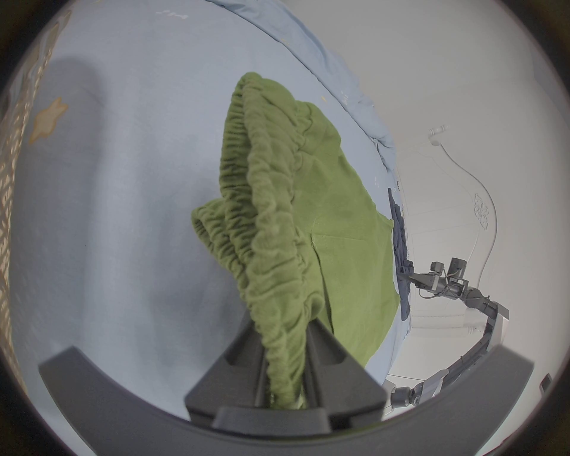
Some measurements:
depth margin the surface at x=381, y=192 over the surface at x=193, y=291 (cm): 40.9
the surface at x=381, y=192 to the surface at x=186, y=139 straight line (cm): 57.8
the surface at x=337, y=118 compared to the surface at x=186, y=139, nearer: surface at x=186, y=139
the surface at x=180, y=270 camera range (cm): 7.2
